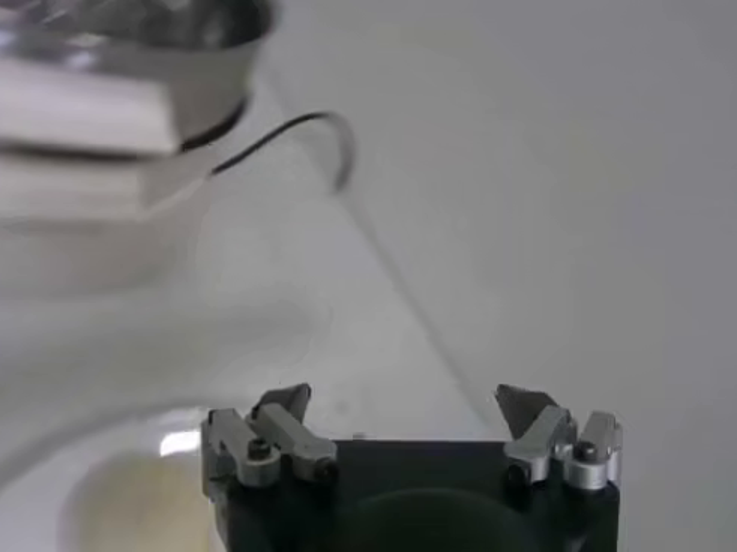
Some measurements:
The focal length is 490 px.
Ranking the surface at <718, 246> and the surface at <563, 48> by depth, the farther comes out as the surface at <563, 48>.
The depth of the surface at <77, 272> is 14.5 in.
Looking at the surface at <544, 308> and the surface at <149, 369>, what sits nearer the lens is the surface at <149, 369>.
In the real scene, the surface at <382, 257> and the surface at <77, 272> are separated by 10.6 in, point to point.
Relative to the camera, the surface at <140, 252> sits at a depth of 15.6 in.
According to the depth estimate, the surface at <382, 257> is 20.1 in from the camera.
